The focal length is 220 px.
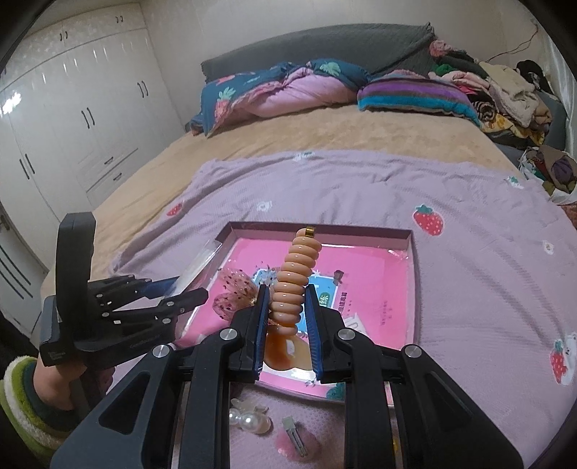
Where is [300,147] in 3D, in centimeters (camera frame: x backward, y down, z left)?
(-67.0, -28.9, -4.6)

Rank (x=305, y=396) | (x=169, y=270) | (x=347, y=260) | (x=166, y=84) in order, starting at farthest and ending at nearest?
(x=166, y=84) > (x=169, y=270) > (x=347, y=260) > (x=305, y=396)

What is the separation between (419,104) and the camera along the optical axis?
0.730 metres

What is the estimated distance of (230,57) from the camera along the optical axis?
1.556 meters

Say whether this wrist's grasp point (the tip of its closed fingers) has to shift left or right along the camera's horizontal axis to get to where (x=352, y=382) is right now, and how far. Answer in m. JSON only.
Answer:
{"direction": "right", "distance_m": 0.019}

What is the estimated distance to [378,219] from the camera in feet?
1.133

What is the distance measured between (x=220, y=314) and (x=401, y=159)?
1.671 ft

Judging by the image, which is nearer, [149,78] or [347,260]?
[347,260]

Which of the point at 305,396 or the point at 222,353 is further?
the point at 305,396

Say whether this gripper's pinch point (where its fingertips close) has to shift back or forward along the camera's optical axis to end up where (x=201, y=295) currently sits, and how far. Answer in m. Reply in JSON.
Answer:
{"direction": "forward", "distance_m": 0.080}

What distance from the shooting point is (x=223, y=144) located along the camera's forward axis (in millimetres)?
962

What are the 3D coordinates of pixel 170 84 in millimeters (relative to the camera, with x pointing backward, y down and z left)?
(-2002, -1909, 1452)

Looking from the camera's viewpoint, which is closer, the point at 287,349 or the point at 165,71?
the point at 287,349

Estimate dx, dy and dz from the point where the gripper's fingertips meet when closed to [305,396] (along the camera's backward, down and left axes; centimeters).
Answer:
(-3.4, 10.8, -1.6)

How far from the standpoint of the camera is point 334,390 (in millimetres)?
186

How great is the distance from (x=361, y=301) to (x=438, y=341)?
0.111 meters

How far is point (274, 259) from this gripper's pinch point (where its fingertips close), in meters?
0.213

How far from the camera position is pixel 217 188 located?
552 mm

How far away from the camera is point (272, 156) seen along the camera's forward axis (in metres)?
0.611

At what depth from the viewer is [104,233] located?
638 millimetres

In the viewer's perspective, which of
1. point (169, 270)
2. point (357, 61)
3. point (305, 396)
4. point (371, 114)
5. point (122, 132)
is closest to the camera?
point (305, 396)

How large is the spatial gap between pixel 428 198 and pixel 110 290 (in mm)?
498

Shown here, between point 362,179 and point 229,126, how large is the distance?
1051mm

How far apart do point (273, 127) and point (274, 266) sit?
837 mm

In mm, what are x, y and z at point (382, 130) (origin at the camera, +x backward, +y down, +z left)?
(-658, -373, -337)

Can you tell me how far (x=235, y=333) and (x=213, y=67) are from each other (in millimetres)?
2448

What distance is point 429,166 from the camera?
427mm
